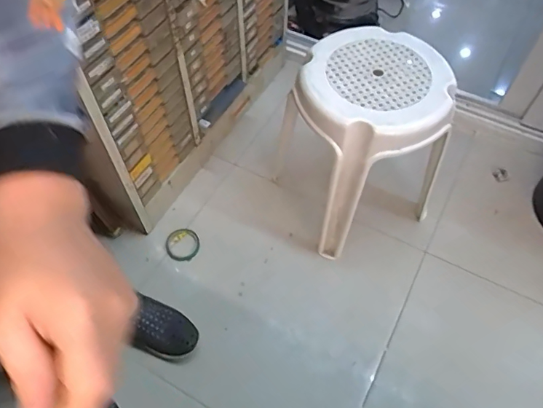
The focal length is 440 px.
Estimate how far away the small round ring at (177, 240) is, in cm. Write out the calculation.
Edges: (165, 244), (200, 244)
Actual size: about 9.4 cm
Size in the image = 200 - 165 = 35 px
Distance from the camera = focal length * actual size / size in the image = 440 * 9.4 / 35 = 118.2 cm
